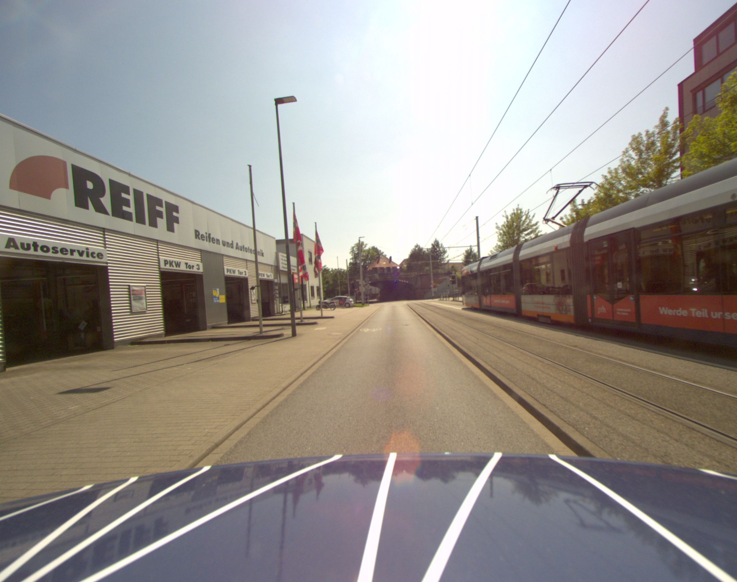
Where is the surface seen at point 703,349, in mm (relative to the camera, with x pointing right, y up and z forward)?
(5746, -1001, 4801)

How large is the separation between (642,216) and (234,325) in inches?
811

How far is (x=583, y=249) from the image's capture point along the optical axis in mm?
8096

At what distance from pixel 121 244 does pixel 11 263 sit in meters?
3.38

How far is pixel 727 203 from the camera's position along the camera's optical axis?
14.4ft

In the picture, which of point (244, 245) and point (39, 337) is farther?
point (244, 245)

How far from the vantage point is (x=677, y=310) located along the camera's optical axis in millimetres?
5305

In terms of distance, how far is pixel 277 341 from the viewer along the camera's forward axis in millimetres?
11963

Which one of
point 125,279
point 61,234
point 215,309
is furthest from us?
point 215,309

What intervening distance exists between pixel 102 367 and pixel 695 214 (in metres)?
14.0

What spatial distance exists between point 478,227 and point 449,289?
34.1 m

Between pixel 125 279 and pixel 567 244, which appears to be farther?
pixel 125 279

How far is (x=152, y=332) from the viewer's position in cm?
1354

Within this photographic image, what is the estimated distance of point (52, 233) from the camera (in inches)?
401

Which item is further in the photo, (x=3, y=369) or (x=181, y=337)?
(x=181, y=337)

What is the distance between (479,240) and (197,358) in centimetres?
3209

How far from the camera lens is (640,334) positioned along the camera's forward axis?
619 centimetres

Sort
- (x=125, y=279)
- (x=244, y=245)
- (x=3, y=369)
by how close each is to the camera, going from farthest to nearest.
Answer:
(x=244, y=245), (x=125, y=279), (x=3, y=369)

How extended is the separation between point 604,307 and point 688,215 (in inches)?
115

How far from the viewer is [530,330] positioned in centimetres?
1038

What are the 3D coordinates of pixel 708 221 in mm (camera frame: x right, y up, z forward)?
(5599, 1152, 4663)

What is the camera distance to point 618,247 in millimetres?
6675

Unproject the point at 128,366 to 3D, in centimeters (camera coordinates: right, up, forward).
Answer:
(-660, -210, 918)
